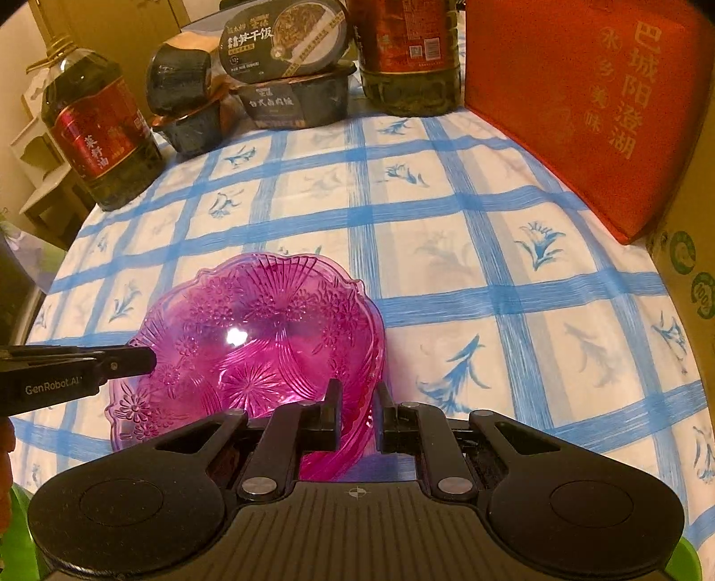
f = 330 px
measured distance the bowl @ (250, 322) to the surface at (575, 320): 261 mm
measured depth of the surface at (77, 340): 313 mm
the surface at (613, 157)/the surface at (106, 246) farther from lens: the surface at (106, 246)
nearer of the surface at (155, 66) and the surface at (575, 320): the surface at (575, 320)
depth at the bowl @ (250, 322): 248 mm
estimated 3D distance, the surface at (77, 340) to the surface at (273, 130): 426 mm
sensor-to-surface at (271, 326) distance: 250 mm
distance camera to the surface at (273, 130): 474 mm
